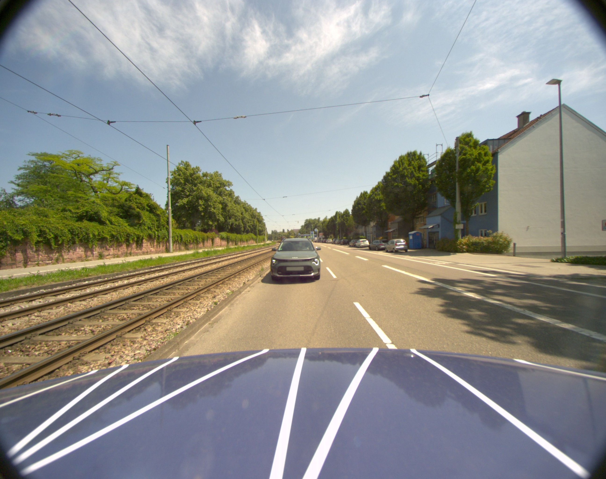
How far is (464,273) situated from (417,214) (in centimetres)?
2308

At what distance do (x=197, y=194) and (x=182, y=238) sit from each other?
14.4 metres

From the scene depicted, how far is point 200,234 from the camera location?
30.7 m

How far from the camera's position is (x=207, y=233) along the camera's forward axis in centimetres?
3547

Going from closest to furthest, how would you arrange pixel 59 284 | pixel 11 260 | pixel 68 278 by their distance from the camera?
pixel 59 284 < pixel 68 278 < pixel 11 260

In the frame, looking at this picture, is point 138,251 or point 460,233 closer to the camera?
point 138,251

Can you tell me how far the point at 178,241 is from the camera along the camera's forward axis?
25291 millimetres

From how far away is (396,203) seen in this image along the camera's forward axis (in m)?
29.0

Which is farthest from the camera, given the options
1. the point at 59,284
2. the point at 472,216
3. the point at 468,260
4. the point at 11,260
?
the point at 472,216

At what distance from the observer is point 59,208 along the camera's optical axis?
55.3 ft

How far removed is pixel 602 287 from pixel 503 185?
16.5 metres

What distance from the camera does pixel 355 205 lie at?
168ft

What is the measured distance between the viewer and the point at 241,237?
54028 mm

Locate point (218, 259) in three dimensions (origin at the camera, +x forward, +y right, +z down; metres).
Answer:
(18.72, -7.55, 1.52)

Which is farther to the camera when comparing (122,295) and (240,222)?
(240,222)

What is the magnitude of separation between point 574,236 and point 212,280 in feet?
100

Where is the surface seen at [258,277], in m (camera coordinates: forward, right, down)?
(8.89, -1.92, 1.50)

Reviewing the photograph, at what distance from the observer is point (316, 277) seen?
7848 mm

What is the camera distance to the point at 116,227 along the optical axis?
16.9m

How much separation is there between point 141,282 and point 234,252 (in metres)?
16.8

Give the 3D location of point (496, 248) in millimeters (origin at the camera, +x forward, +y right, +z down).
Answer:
(18929, 17146, 566)

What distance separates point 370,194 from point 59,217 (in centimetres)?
4058

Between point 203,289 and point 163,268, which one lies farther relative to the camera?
point 163,268
